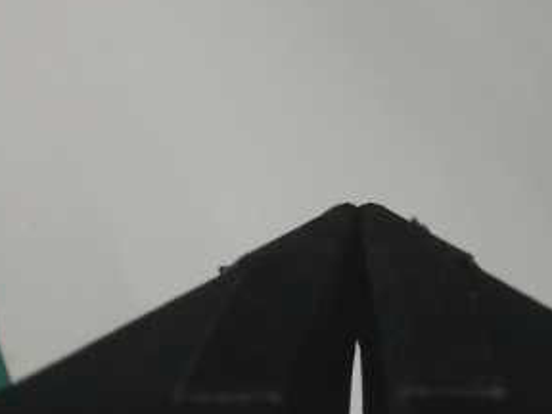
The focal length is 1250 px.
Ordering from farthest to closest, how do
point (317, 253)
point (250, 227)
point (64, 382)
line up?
point (250, 227) → point (317, 253) → point (64, 382)

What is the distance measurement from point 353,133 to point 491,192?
4.6 cm

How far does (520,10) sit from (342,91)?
0.06 meters

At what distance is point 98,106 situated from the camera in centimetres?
38.6

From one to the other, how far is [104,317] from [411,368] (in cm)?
26.2

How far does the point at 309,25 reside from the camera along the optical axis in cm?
38.3

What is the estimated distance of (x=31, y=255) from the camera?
36.4 centimetres

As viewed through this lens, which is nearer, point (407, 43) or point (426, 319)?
point (426, 319)

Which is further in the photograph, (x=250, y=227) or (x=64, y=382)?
(x=250, y=227)

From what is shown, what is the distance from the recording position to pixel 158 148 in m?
0.37

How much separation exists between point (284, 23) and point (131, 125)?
57mm

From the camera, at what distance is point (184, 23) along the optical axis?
0.40 m

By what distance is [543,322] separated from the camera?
102 millimetres

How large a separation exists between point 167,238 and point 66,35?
0.09 m

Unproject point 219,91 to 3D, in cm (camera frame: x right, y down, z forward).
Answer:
(-1.7, -3.5, 37.9)

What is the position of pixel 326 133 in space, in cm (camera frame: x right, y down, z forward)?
(1.5, -2.1, 36.1)

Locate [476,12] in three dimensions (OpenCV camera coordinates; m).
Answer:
(0.060, -0.058, 0.371)

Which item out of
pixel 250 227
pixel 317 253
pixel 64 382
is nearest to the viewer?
pixel 64 382

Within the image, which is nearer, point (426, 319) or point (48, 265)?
point (426, 319)

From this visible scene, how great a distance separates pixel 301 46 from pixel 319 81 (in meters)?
0.01

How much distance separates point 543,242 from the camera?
32.7 centimetres

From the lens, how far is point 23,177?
1.243 ft

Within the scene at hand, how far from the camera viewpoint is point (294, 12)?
38.8cm
